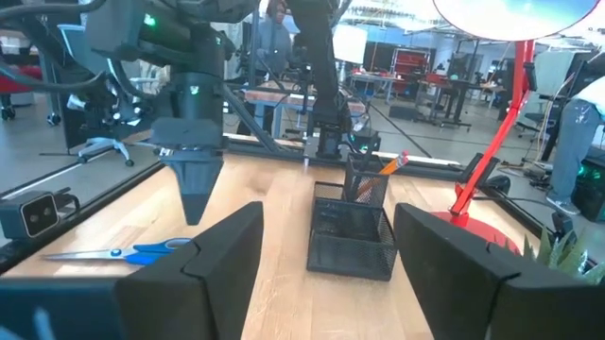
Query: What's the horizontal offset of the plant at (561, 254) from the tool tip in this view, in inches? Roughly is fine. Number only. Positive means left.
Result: -9
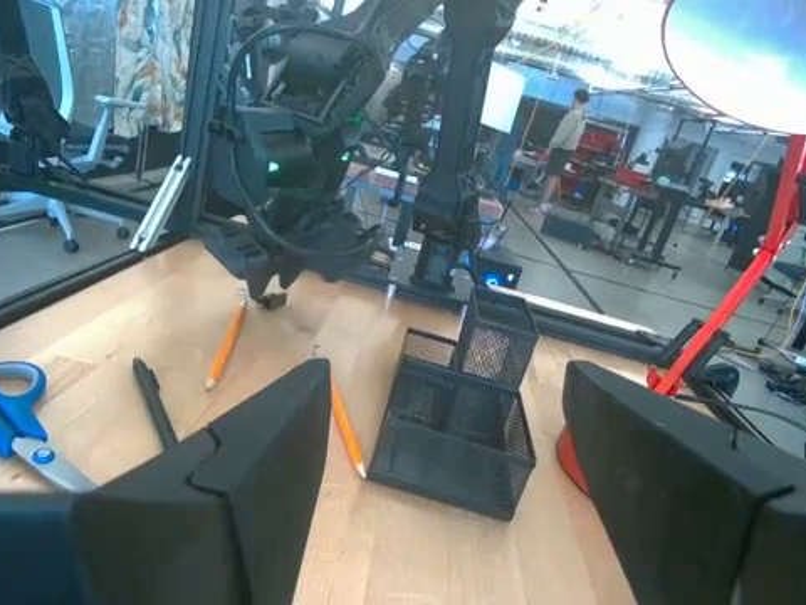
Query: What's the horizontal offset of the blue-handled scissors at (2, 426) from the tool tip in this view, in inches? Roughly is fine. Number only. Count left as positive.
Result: 10
